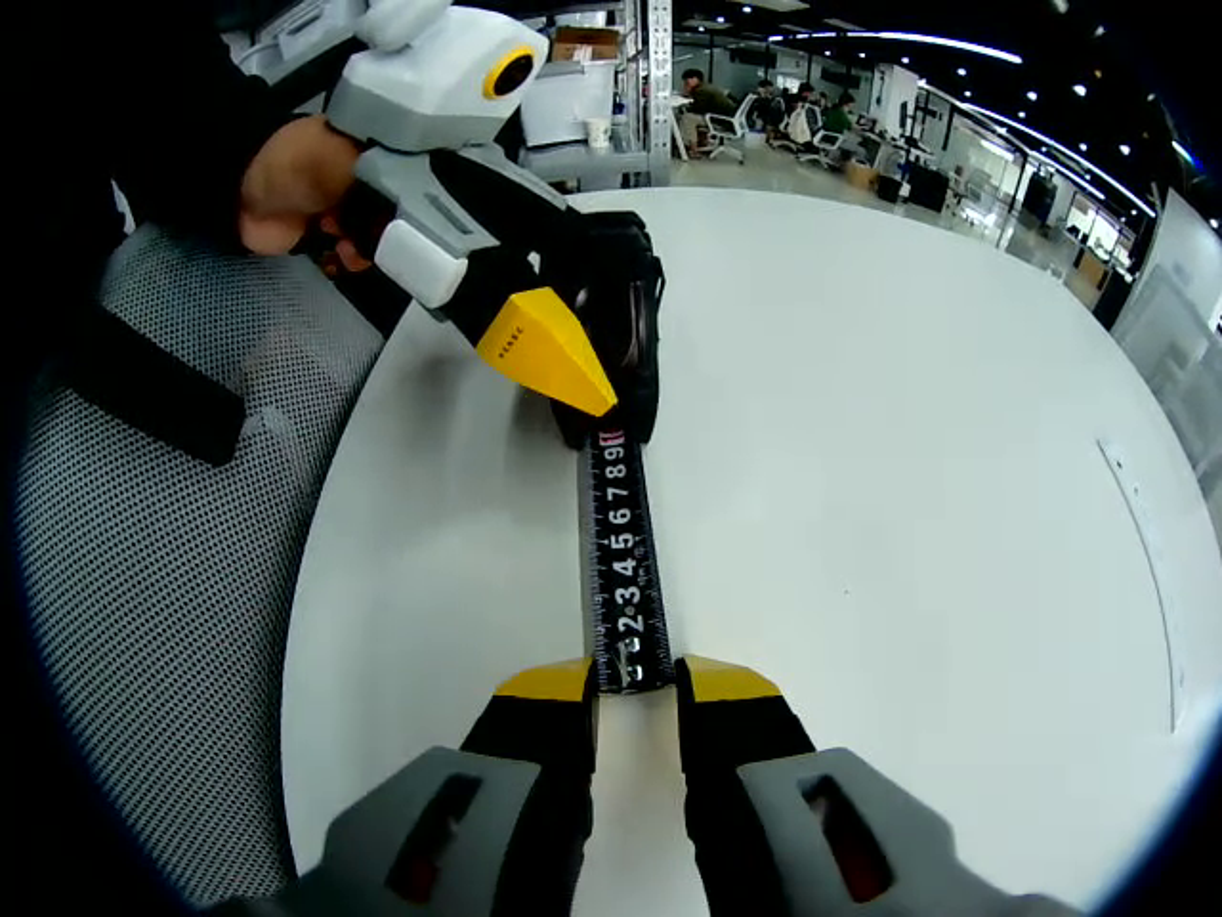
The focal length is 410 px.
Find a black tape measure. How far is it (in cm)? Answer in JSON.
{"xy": [634, 663], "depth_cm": 11.0}
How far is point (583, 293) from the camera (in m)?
0.137
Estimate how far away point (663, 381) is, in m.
0.204
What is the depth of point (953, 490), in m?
0.158
